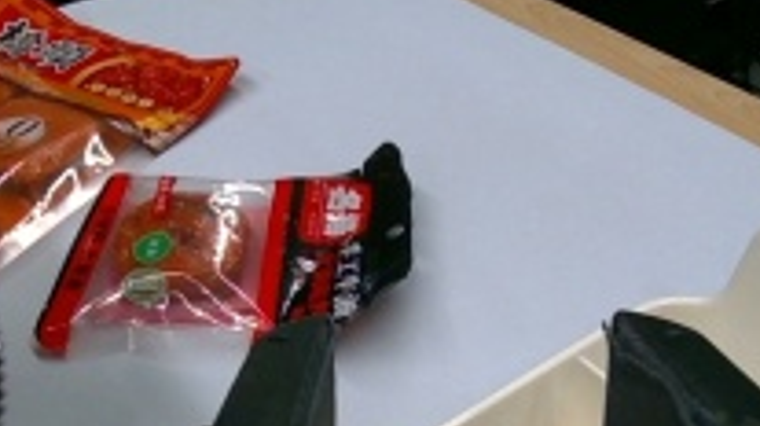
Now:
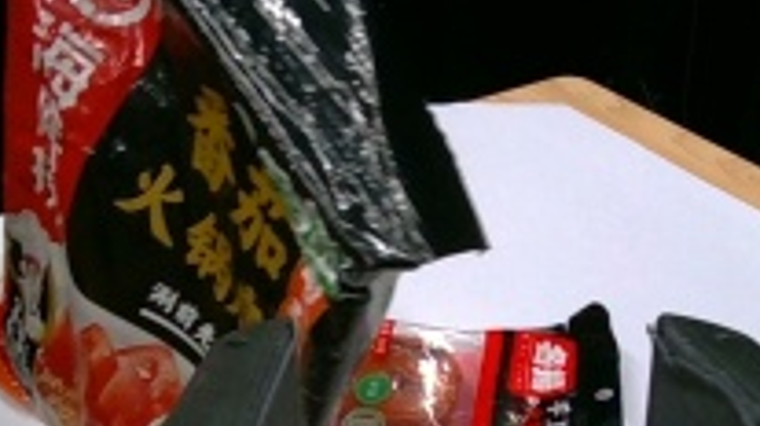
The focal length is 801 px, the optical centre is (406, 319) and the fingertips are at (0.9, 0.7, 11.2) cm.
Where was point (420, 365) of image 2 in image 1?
[204, 220]
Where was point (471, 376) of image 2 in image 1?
[260, 226]
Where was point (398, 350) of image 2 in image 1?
[179, 207]
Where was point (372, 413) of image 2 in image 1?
[153, 272]
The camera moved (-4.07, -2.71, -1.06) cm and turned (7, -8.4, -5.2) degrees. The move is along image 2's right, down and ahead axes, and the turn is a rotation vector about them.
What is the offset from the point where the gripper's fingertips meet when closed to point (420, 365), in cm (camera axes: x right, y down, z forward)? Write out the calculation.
Match in image 1: (204, 220)
Lens distortion: small
Corrected for the turn = (204, 220) rotated by (-7, 8.4, 5.2) degrees = (331, 308)
Shift in x = 331 − 420 = -89 px
Pixels from centre = 331 − 406 = -75 px
Depth = (focal length × move right − pixels from centre × move ahead) / shift = (801 × (-4.07) − (-75) × (-1.06)) / (-89) = (-3260.07 − 79.5) / (-89) = -3339.57 / (-89) = 37.5 cm
Right of the camera = (x − centre x) × depth / focal length = (420 − 406) × 37.5 / 801 = 0.7 cm
Down from the camera = (y − centre y) × depth / focal length = (365 − 319) × 37.5 / 801 = 2.2 cm
From the fingertips = (right, down, depth) − fingertips = (0.7, 2.2, 37.5) − (0.9, 0.7, 11.2) = (-0.2, 1.5, 26.3) cm
Would closing now pinch that exact spot? no
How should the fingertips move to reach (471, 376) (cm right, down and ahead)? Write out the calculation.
Match in image 1: (260, 226)
Lens distortion: small
Corrected for the turn = (260, 226) rotated by (-7, 8.4, 5.2) degrees = (384, 318)
Shift in x = 384 − 471 = -87 px
Pixels from centre = 384 − 406 = -22 px
Depth = (focal length × move right − pixels from centre × move ahead) / shift = (801 × (-4.07) − (-22) × (-1.06)) / (-87) = (-3260.07 − 23.32) / (-87) = -3283.39 / (-87) = 37.7 cm
Right of the camera = (x − centre x) × depth / focal length = (471 − 406) × 37.7 / 801 = 3.1 cm
Down from the camera = (y − centre y) × depth / focal length = (376 − 319) × 37.7 / 801 = 2.7 cm
From the fingertips = (right, down, depth) − fingertips = (3.1, 2.7, 37.7) − (0.9, 0.7, 11.2) = (2.2, 2.0, 26.5) cm
Would closing now pinch that exact spot? no
